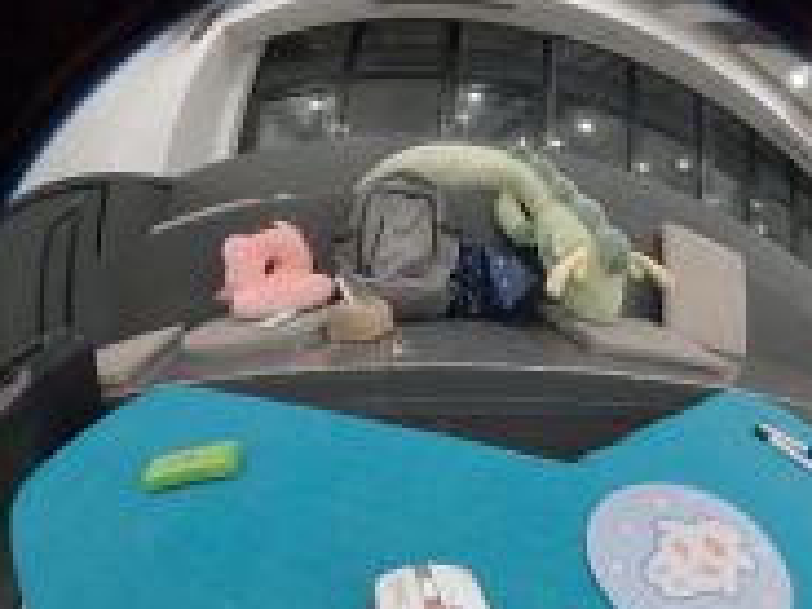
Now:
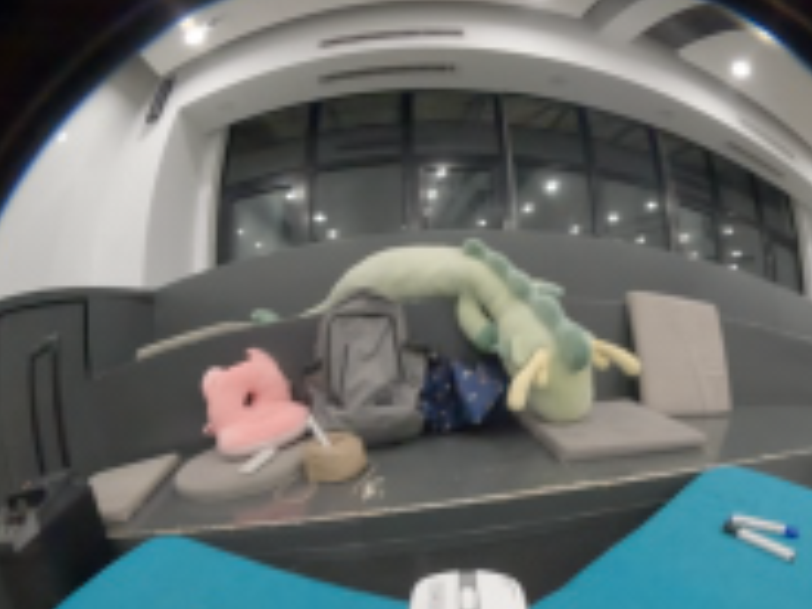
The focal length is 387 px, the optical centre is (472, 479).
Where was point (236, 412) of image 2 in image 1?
[255, 277]
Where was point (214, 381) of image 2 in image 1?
[235, 247]
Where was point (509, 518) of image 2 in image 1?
[542, 392]
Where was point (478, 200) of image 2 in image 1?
[514, 123]
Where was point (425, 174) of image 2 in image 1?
[465, 93]
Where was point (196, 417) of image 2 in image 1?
[209, 286]
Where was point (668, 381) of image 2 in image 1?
[691, 312]
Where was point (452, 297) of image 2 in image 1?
[492, 192]
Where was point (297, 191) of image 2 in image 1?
[329, 99]
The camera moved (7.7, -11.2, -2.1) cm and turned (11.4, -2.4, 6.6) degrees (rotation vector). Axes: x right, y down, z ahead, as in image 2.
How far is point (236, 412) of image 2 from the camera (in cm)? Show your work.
Same point in image 1: (255, 277)
Lens distortion: too large to triangulate
Depth ≈ 94.8 cm
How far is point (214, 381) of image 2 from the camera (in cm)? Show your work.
Same point in image 1: (235, 247)
Lens distortion: too large to triangulate
Depth ≈ 89.9 cm
